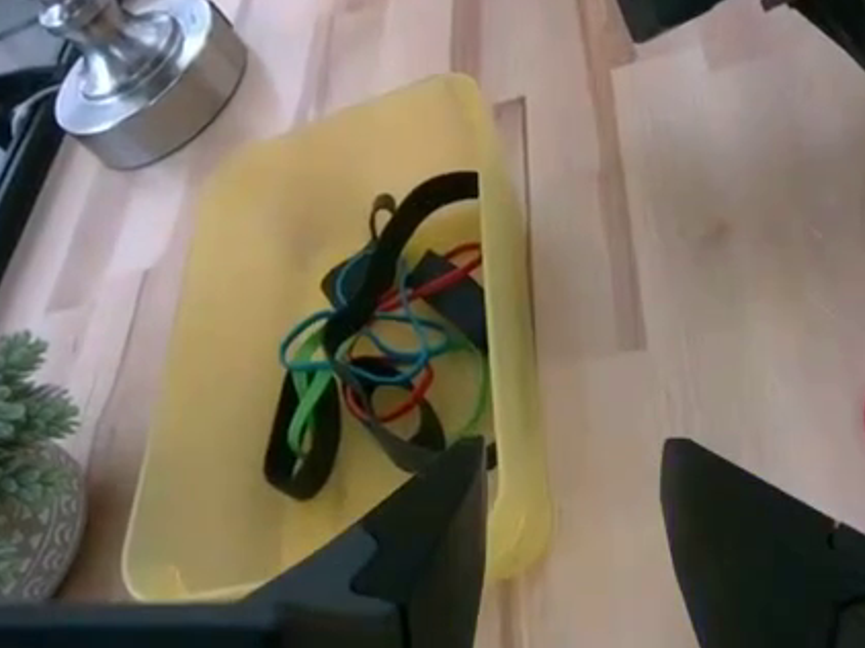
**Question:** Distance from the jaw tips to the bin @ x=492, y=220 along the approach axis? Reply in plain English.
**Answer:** The axial distance from the jaws to the bin @ x=492, y=220 is 13.3 cm.

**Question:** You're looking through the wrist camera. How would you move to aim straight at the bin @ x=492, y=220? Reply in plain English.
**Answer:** Lining the jaws up with the bin @ x=492, y=220 requires a translation of 1.9 cm left and 2.0 cm up.

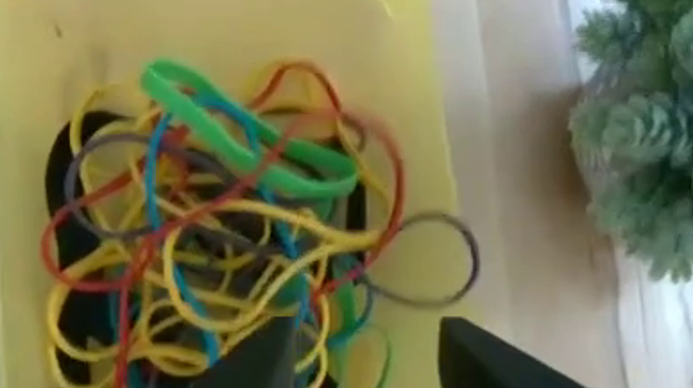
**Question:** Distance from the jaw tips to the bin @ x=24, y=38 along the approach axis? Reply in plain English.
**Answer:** The axial distance from the jaws to the bin @ x=24, y=38 is 8.0 cm.

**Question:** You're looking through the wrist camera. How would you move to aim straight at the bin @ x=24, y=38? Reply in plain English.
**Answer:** Lining the jaws up with the bin @ x=24, y=38 requires a translation of 9.7 cm left and 5.4 cm up.

